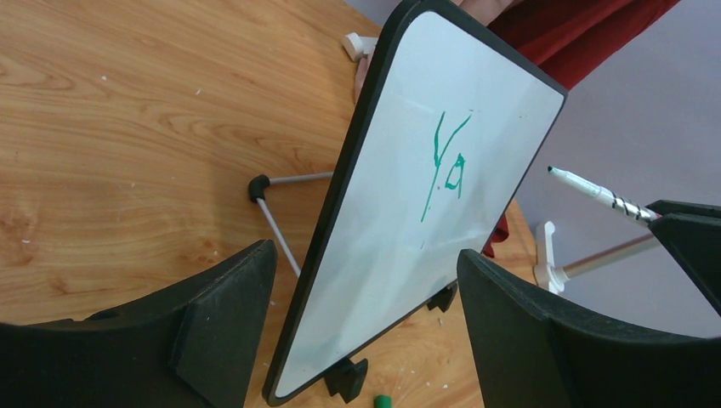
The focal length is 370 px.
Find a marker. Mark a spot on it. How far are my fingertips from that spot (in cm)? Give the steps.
Where the fingertips would meet: pixel (365, 253), depth ≈ 14.9 cm
Marker: pixel (599, 193), depth ≈ 20.8 cm
Ahead = object depth - fingertip depth = 20.8 - 14.9 = 5.9 cm
Right of the fingertips ≈ 13.4 cm
Down from the fingertips ≈ -2.7 cm
Straight-line distance = √(ahead² + right² + down²) = √(5.9² + 13.4² + (-2.7)²) = 14.9 cm
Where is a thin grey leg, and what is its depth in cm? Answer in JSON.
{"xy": [261, 201], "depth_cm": 27.9}
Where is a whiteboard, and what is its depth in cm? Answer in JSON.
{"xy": [467, 102], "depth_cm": 19.0}
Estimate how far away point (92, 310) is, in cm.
17.7
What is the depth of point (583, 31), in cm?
32.1
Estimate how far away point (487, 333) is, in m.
0.111
